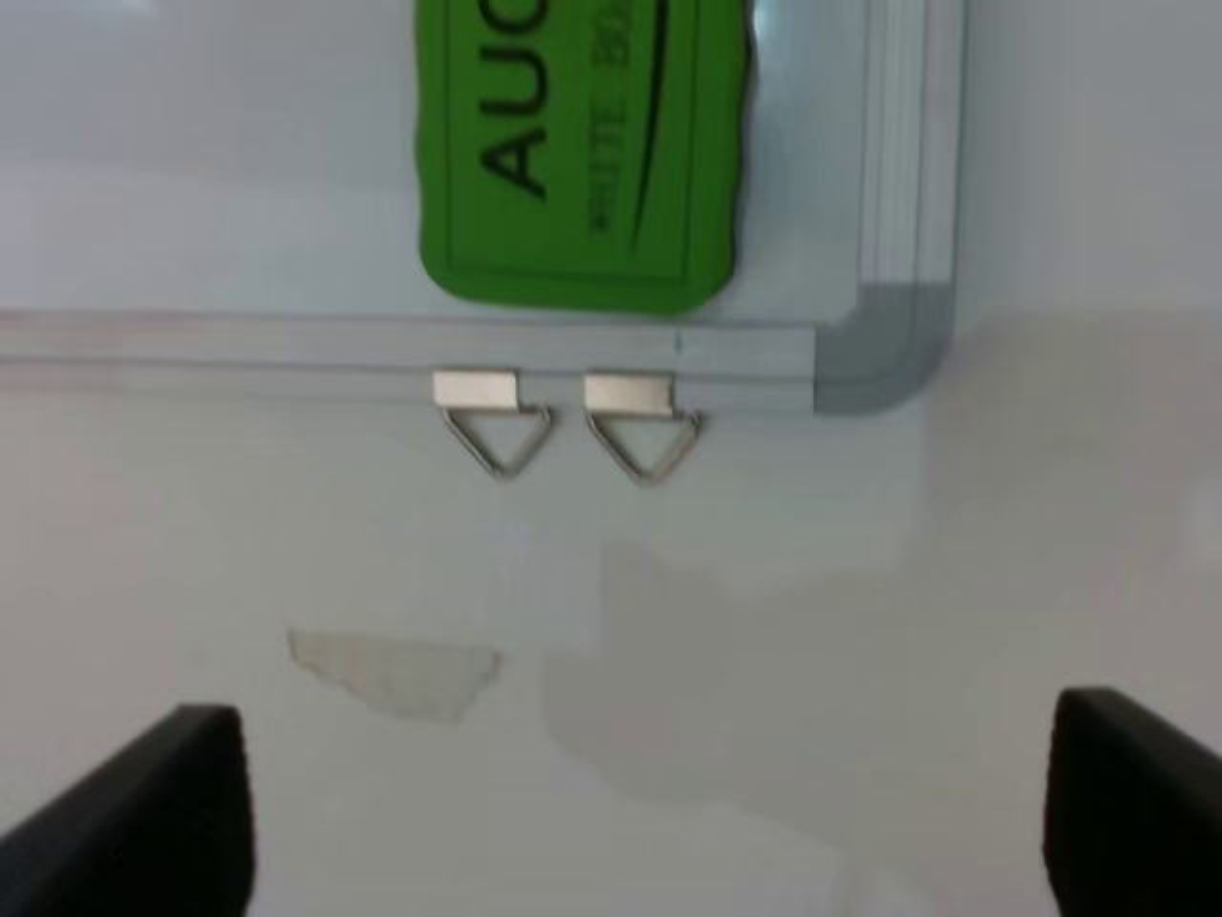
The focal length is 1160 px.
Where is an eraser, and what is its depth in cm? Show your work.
Pixel: (579, 132)
Edge pixels: (417, 157), (739, 157)
Apparent span = 739 - 417 = 322 px
True span ≈ 6.5 cm
Distance = focal length · true span / apparent span = 1160 · 6.5 / 322 = 23.4 cm
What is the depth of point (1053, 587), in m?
0.259
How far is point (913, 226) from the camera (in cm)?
24.1
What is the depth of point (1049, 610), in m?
0.260
